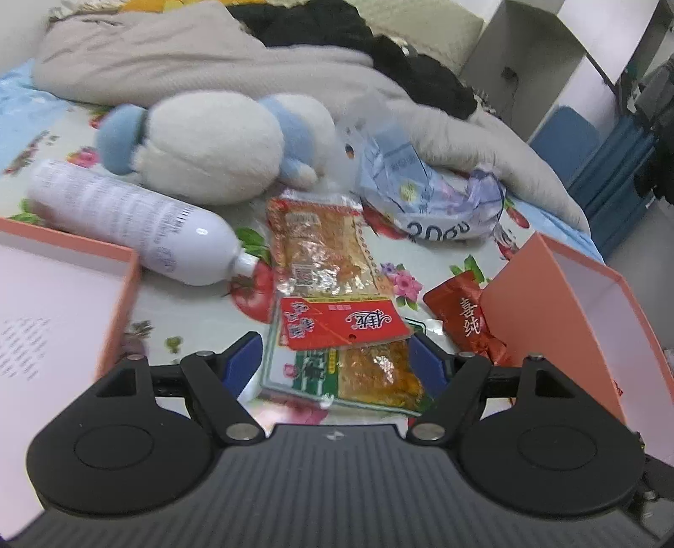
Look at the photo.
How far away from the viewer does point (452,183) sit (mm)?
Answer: 567 mm
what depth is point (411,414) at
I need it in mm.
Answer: 230 mm
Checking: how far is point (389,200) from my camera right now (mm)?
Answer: 360 mm
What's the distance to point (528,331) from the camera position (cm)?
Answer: 27.8 cm
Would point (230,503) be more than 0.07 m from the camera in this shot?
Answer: no
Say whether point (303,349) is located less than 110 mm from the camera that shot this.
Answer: no
